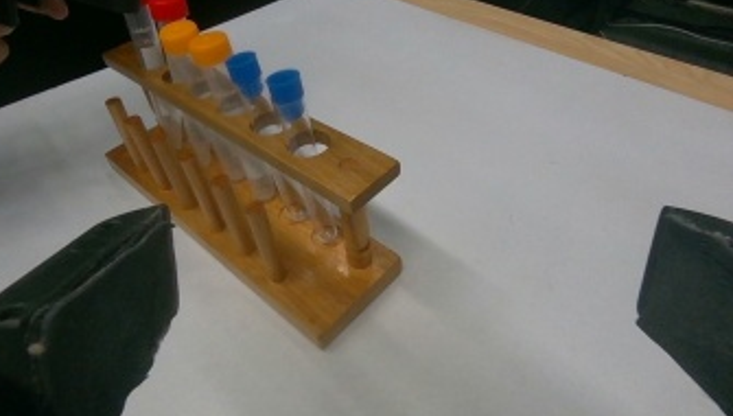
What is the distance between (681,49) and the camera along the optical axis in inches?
64.43

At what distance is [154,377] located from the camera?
0.805 ft

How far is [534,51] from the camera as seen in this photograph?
0.467 m

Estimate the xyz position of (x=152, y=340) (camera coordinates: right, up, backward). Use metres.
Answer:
(-0.035, -0.021, -0.077)

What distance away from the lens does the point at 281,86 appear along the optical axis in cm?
21.3

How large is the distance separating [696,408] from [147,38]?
35.9 centimetres

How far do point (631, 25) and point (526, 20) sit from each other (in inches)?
60.41

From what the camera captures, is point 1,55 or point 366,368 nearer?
point 366,368

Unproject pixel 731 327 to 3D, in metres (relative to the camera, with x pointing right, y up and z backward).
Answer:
(0.054, -0.018, -0.071)

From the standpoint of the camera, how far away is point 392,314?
0.871ft

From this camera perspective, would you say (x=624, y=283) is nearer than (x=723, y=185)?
Yes

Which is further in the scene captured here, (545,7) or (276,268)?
(545,7)

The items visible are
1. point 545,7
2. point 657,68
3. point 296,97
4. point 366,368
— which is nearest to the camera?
point 296,97

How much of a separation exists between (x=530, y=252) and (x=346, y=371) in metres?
0.132

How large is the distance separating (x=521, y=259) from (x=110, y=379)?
0.256 m

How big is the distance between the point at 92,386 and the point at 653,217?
327mm

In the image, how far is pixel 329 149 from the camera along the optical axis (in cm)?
23.4

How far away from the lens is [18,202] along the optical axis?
34.8 centimetres

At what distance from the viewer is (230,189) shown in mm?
246

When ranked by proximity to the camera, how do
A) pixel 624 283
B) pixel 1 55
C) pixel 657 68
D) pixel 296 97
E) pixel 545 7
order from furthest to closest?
pixel 545 7
pixel 657 68
pixel 1 55
pixel 624 283
pixel 296 97

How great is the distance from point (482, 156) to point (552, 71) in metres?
0.147

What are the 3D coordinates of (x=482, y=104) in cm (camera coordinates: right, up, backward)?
(9.9, 8.9, -40.6)

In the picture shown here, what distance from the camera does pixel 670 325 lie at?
82mm
